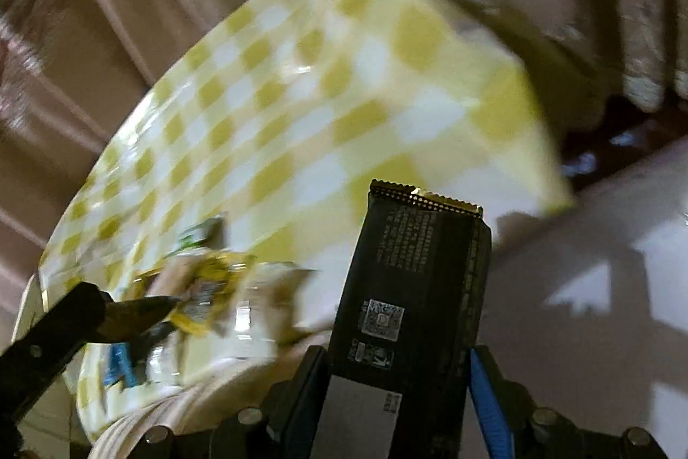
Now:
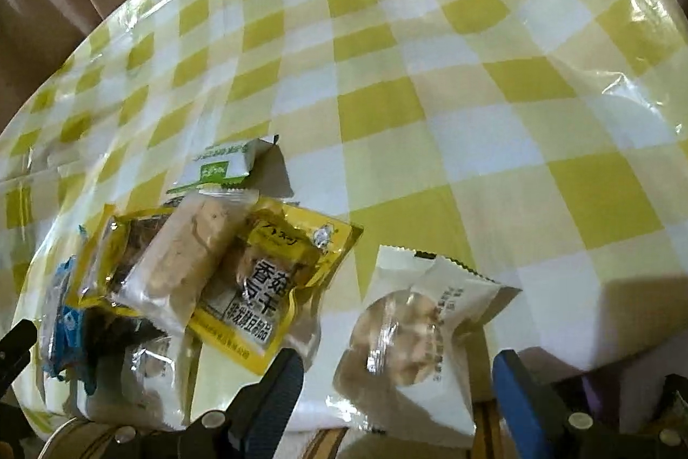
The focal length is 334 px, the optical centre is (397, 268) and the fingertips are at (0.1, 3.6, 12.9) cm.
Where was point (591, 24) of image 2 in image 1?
[388, 55]
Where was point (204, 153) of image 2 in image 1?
[183, 232]
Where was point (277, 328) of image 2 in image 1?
[211, 314]
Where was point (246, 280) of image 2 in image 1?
[198, 294]
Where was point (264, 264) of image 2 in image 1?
[205, 284]
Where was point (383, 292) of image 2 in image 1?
[249, 284]
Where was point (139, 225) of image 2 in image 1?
[150, 278]
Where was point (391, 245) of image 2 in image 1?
[264, 261]
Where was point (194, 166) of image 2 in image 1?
[177, 241]
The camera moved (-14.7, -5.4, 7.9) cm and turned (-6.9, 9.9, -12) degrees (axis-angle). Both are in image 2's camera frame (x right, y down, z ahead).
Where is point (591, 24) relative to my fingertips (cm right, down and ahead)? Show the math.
Match in image 1: (388, 55)
Lens distortion: too large to triangulate
Depth: about 16.4 cm
Right of the camera: about 14.2 cm
Down from the camera: about -18.0 cm
From the fingertips = (right, down, depth) - fingertips = (14.2, -18.0, 16.4) - (0.1, 3.6, 12.9) = (14.1, -21.6, 3.5) cm
Between the fingers? no
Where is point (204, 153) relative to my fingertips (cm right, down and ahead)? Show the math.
Match in image 1: (183, 232)
Lens distortion: too large to triangulate
Depth: about 18.5 cm
Right of the camera: about -12.9 cm
Down from the camera: about -7.6 cm
From the fingertips = (right, down, depth) - fingertips = (-12.9, -7.6, 18.5) - (0.1, 3.6, 12.9) = (-13.0, -11.2, 5.6) cm
Between the fingers? no
